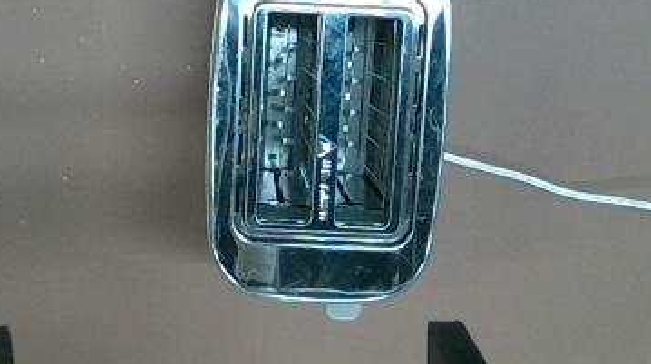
lateral correction for the toaster: Right
gripper advance to level with the toaster: 30.1cm
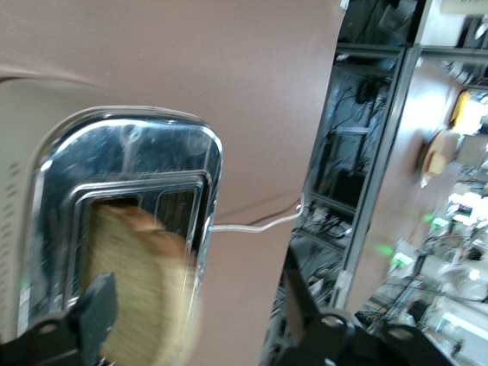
lateral correction for the brown bread at x=143, y=288: Left
gripper advance to level with the brown bread at x=143, y=288: 3.3cm
